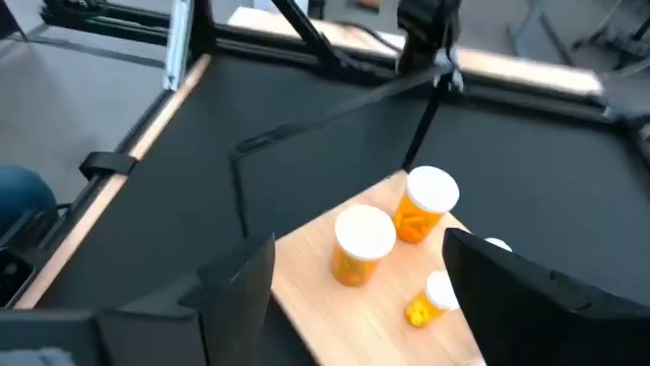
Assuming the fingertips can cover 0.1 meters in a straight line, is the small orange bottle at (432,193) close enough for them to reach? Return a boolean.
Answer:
False
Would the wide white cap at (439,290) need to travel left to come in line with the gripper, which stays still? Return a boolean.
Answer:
True
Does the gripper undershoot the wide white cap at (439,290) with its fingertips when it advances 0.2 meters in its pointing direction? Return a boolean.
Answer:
False
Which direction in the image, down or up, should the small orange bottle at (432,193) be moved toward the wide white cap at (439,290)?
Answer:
Down
